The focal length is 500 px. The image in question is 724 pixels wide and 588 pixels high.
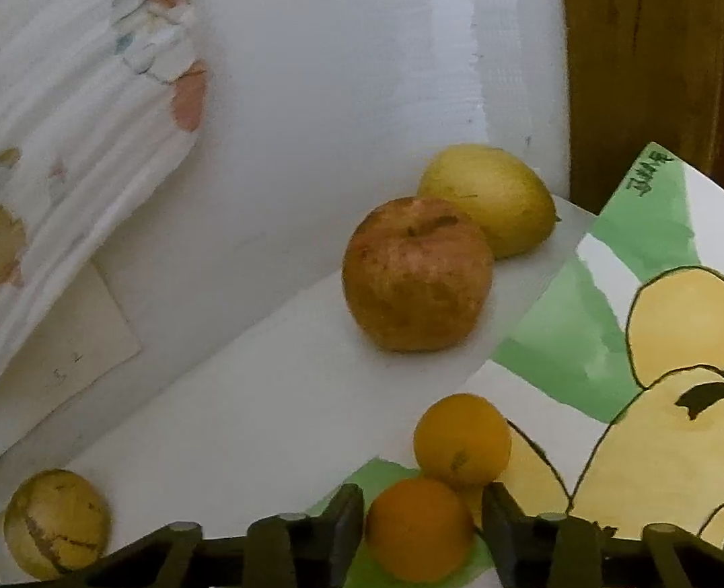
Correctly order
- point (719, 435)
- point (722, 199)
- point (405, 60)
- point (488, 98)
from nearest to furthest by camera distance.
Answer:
point (719, 435), point (722, 199), point (405, 60), point (488, 98)

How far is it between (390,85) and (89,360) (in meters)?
0.197

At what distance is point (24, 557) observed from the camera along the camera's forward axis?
0.149 meters

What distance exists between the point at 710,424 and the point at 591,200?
0.451ft

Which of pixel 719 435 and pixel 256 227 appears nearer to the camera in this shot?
pixel 719 435

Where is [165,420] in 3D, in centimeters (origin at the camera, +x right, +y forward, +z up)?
(-9.6, 22.4, -5.7)

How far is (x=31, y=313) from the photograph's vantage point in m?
0.164

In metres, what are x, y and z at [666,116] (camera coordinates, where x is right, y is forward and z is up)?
(0.131, 0.187, 0.086)

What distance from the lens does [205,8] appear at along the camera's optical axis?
175mm

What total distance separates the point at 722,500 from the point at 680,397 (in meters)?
0.045

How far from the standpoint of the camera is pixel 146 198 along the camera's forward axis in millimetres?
183

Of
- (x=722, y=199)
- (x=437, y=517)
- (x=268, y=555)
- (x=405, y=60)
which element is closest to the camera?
(x=268, y=555)

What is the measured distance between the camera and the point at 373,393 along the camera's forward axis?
208 millimetres

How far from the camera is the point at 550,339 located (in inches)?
7.76

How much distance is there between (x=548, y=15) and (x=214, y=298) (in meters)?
0.213

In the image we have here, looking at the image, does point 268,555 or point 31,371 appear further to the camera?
point 31,371

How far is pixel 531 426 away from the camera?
17.6 centimetres

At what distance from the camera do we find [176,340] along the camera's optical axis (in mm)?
237

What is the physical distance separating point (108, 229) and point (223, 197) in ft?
0.197

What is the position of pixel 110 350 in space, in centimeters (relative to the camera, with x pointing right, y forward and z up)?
(-12.0, 21.7, -2.2)

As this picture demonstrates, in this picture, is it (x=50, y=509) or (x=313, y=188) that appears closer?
(x=50, y=509)

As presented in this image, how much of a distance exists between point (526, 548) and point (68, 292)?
7.71 inches

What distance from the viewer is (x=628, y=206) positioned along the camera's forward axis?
0.654 ft
